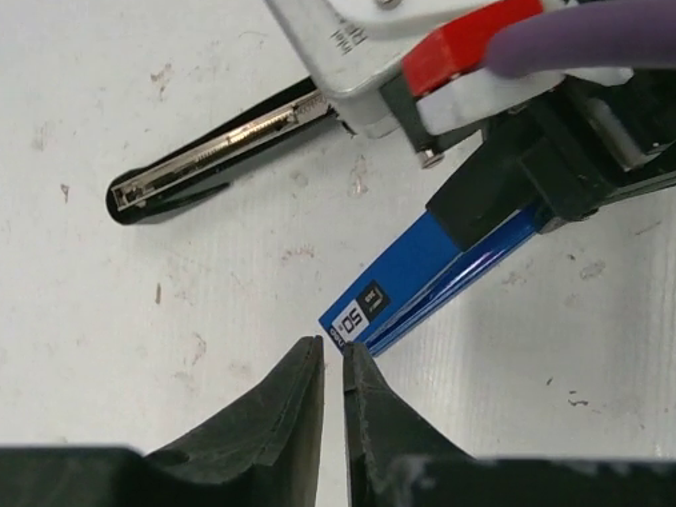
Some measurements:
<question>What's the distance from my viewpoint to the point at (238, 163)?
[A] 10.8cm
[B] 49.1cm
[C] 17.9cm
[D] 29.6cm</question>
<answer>[D]</answer>
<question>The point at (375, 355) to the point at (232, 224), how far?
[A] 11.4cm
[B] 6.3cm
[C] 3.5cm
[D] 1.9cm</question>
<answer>[A]</answer>
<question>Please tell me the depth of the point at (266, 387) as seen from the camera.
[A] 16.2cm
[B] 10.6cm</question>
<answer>[B]</answer>
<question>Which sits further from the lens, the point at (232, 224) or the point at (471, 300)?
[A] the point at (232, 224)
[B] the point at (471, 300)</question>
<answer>[A]</answer>
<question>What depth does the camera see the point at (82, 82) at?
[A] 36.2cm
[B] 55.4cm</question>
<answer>[A]</answer>
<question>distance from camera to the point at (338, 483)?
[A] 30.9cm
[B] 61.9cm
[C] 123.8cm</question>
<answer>[A]</answer>
